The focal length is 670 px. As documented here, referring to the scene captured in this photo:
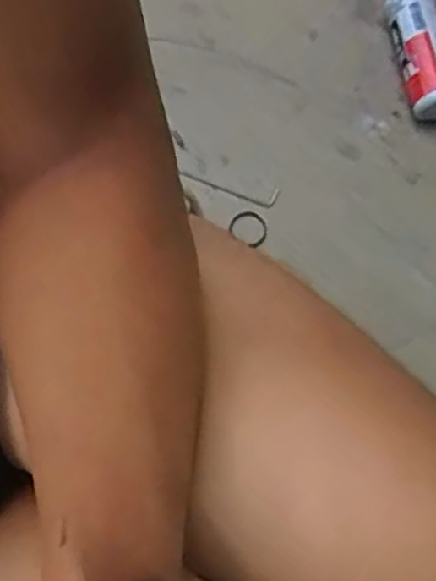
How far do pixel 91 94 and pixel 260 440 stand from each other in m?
0.17

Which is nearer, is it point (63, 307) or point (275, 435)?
point (63, 307)

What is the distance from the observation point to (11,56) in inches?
10.40

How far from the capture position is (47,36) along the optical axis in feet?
0.87

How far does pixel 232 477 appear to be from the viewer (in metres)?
0.30

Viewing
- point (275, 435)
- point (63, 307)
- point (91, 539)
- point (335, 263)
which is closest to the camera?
point (91, 539)

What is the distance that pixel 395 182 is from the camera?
0.62m

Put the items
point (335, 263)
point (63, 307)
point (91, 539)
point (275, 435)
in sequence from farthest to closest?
1. point (335, 263)
2. point (275, 435)
3. point (63, 307)
4. point (91, 539)

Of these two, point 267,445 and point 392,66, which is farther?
point 392,66

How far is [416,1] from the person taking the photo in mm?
645

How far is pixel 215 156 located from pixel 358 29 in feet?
0.65

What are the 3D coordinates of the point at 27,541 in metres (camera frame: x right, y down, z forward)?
(-0.114, 0.151, 0.382)

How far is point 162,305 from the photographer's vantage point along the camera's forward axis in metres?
0.30

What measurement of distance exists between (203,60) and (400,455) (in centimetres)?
50.3

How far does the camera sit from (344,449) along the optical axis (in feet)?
1.02

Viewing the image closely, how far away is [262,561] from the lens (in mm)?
294

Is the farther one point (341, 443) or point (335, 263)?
point (335, 263)

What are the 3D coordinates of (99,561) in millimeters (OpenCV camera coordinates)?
(-46, 105, 249)

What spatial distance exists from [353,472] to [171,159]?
0.17m

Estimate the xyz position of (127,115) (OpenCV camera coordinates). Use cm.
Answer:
(-4.1, -7.7, 30.2)

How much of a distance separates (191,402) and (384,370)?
103mm

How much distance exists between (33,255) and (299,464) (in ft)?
0.50

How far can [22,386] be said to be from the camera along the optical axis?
0.29 meters
